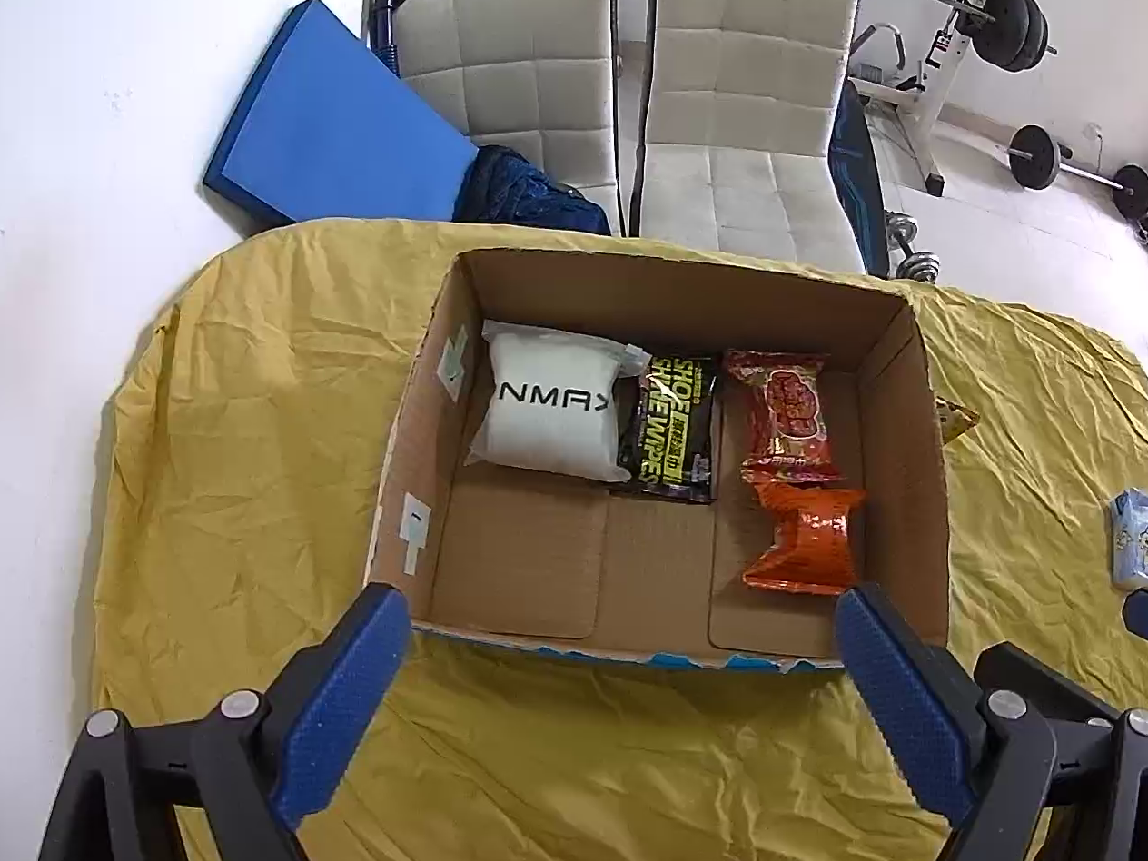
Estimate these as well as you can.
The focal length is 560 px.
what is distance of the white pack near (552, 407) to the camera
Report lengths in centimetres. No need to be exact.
37 cm
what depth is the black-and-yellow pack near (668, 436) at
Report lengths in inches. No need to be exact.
16 in
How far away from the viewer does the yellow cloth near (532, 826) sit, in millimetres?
307 mm
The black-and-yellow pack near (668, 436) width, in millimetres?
63 mm
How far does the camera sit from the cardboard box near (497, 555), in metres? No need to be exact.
0.39 m
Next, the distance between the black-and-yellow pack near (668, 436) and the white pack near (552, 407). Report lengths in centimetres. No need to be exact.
9 cm
